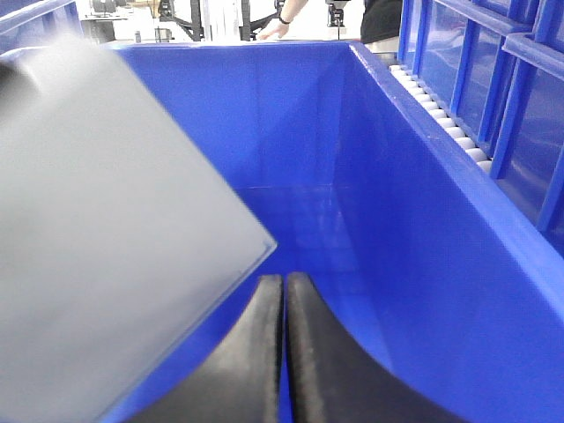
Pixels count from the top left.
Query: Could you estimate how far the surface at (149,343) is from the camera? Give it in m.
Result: 0.130 m.
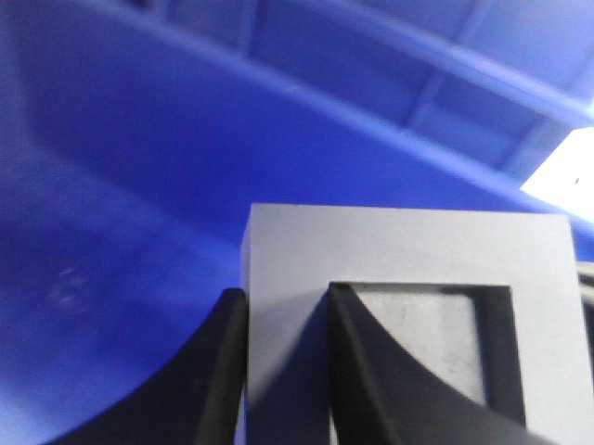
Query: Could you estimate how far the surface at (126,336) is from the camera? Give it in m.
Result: 0.331 m.
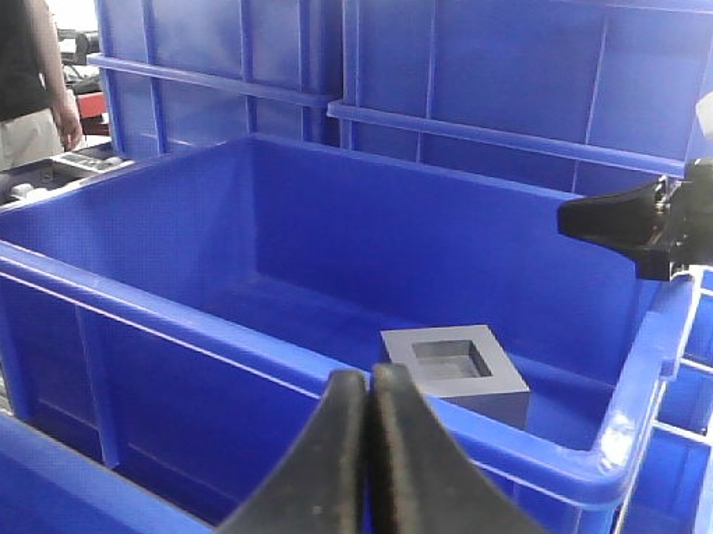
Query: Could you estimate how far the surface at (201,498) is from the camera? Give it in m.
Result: 0.481 m.
